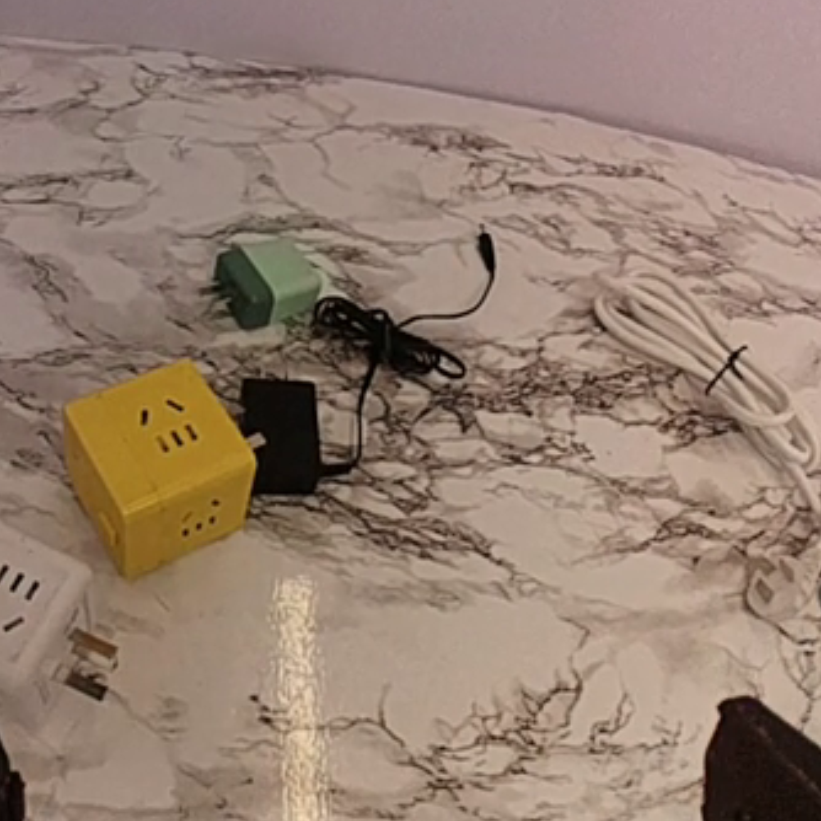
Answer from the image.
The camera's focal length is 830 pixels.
Along the gripper's pointing direction, how far is the fingertip plane from the yellow cube socket at [163, 463]? No need to be exact. Tell me briefly.
Answer: Approximately 20 centimeters.
Does the yellow cube socket at [163, 463] lie left or right of the jaws? Answer in a sentence.
Answer: It's left for the yellow cube socket at [163, 463].
